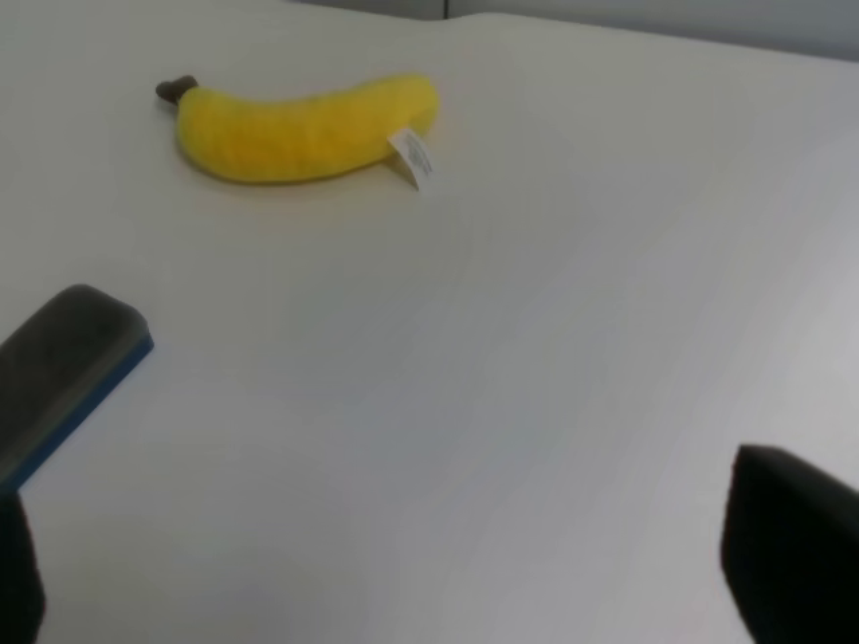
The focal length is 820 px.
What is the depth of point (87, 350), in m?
0.404
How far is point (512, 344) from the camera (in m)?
0.431
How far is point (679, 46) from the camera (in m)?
0.573
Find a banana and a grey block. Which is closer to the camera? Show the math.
Banana: at (301, 129), depth ~ 46.9 cm
Grey block: at (61, 376), depth ~ 39.5 cm
Compare the depths: 39.5 < 46.9
Answer: grey block
